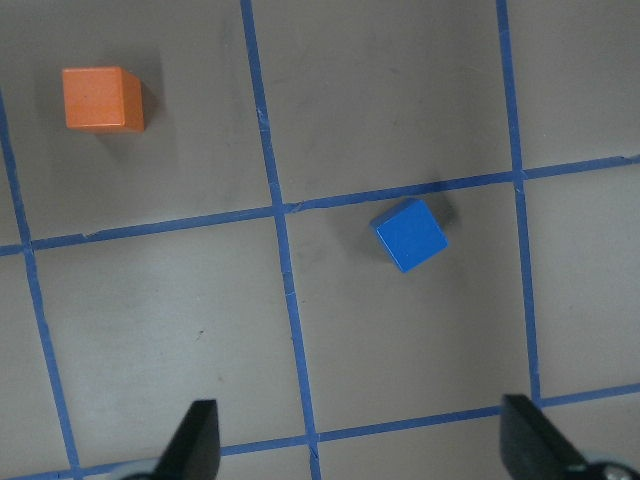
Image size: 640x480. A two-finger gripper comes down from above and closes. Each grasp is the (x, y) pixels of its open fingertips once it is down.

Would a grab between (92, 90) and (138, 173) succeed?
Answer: No

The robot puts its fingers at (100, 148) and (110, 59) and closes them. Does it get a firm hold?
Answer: Yes

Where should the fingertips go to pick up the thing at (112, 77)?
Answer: [[83, 62], [132, 145]]

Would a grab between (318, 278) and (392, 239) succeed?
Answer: No

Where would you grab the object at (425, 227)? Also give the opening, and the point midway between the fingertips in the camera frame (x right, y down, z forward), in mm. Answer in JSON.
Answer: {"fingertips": [[372, 254], [437, 212]], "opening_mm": 72, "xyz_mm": [78, -6, 437]}

